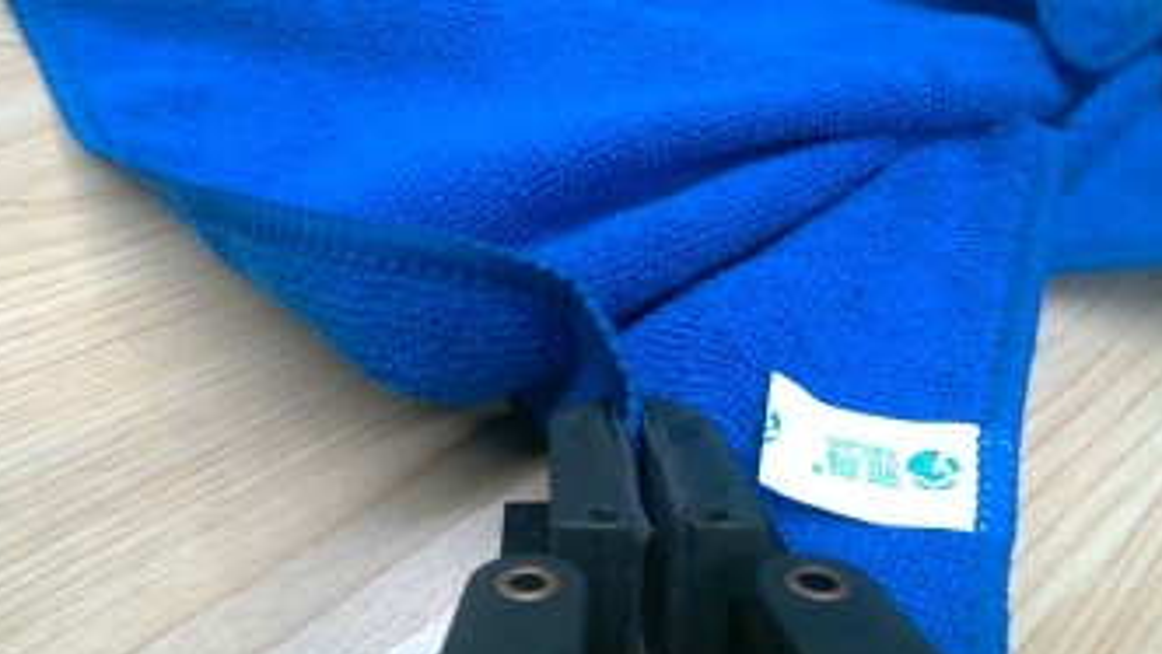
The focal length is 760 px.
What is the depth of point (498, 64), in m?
0.165
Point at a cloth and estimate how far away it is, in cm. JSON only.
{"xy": [537, 225], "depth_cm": 13.1}
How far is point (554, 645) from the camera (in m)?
0.063
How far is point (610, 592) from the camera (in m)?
0.077
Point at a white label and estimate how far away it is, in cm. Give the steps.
Location: (869, 452)
Endpoints: (763, 433), (977, 489)
Size in pixels = √((977 - 763)² + (489 - 433)²) = 221 px
True size ≈ 3.1 cm
Distance = focal length × true size / size in pixels = 760 × 3.1 / 221 = 10.7 cm
